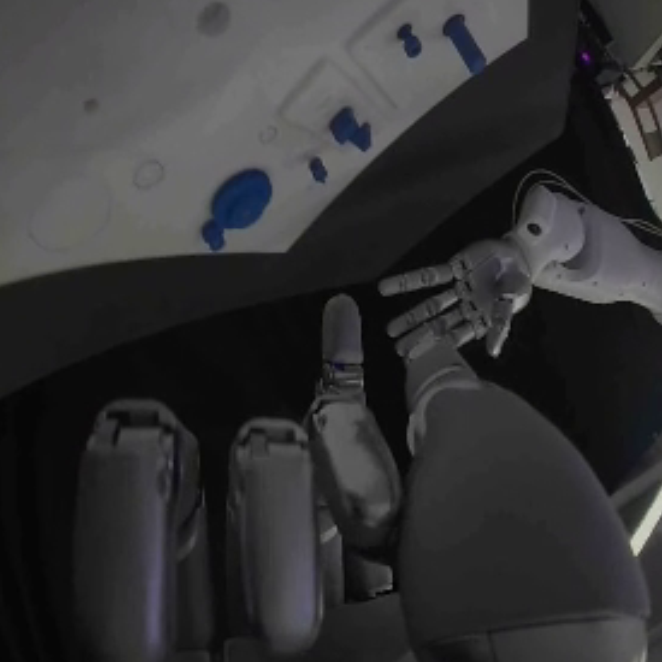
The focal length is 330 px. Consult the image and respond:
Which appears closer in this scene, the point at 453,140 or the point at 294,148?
the point at 294,148

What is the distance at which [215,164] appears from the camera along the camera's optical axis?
0.846ft

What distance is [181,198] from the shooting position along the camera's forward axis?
26.7 centimetres

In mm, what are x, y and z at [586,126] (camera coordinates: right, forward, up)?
(1136, 1145, 852)

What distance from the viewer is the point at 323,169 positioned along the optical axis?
12.17 inches

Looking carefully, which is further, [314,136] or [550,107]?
[550,107]

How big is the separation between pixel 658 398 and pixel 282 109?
1.664 metres

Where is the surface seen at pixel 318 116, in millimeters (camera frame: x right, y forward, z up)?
(-15, 269, 151)

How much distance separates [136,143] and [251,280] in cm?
30.2

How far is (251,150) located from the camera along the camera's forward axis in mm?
268

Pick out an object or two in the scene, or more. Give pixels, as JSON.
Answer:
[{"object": "board", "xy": [109, 54]}]

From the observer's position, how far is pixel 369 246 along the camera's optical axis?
65.1cm

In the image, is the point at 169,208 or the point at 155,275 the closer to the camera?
the point at 169,208

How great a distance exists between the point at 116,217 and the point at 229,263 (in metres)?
0.186

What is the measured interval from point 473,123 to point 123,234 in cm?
43.2

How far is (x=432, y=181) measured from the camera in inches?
20.73

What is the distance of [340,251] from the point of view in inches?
23.44

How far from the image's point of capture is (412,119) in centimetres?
34.1
